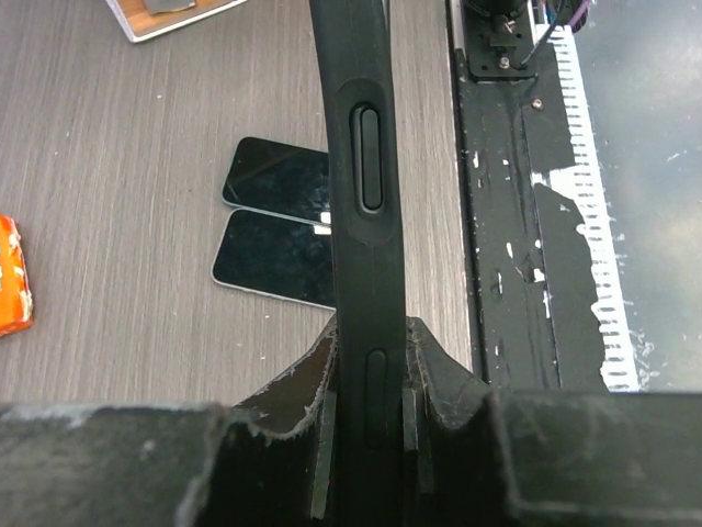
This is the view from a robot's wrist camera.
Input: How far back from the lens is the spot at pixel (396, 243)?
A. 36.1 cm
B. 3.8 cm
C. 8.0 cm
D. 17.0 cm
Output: C
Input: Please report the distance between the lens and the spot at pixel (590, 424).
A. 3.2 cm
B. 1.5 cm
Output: A
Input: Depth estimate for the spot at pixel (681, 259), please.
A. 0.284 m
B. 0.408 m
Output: B
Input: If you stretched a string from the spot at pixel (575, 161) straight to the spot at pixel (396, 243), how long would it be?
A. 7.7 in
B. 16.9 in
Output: B
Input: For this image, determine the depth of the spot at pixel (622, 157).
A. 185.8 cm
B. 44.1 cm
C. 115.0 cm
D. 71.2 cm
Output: B
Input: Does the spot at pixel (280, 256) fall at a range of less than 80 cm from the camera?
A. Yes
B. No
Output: A
